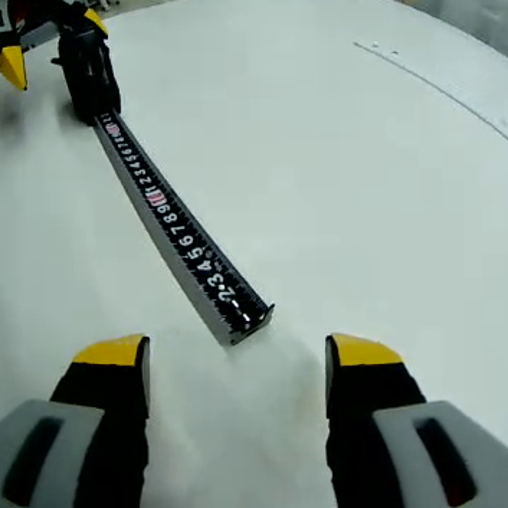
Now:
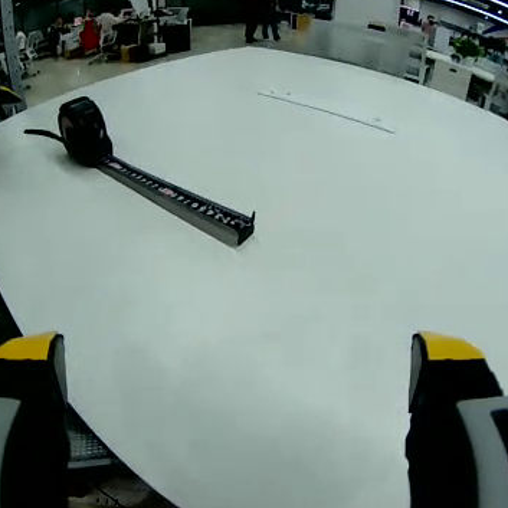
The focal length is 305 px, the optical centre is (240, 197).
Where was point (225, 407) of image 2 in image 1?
out of view
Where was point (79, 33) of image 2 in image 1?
out of view
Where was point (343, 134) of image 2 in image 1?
[462, 136]
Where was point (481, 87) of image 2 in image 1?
out of view
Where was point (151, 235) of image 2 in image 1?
[111, 273]
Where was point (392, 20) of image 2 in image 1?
[507, 0]
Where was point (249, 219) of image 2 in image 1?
[264, 305]
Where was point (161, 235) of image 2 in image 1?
[124, 278]
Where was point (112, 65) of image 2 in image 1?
out of view
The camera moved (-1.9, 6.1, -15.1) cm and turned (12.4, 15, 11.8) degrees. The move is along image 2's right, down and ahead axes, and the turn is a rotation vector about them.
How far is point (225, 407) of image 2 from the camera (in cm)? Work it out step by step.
In image 1: out of view, so can't triangulate
Depth ≈ 15.6 cm
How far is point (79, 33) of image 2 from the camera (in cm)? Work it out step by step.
In image 1: out of view, so can't triangulate
Depth ≈ 441.2 cm
